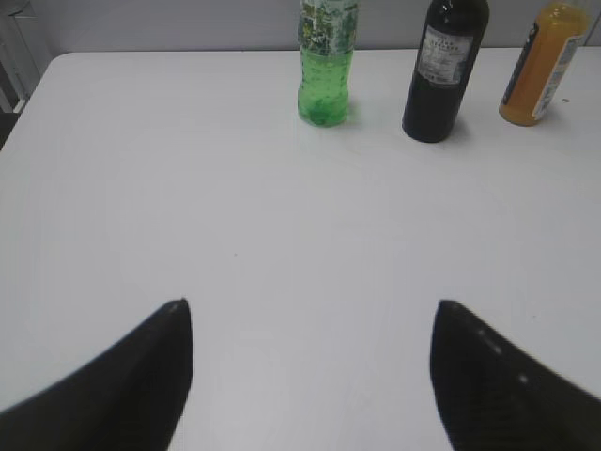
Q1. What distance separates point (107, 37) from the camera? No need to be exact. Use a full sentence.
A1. The depth of point (107, 37) is 63 centimetres.

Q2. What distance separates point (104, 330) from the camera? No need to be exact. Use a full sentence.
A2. The depth of point (104, 330) is 34 centimetres.

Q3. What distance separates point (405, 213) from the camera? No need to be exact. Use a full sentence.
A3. The depth of point (405, 213) is 43 centimetres.

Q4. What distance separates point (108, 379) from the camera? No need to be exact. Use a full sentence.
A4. The depth of point (108, 379) is 8 centimetres.

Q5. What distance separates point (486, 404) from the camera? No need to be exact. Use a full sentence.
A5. The depth of point (486, 404) is 9 centimetres.

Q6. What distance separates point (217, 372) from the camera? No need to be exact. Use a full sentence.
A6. The depth of point (217, 372) is 32 centimetres.

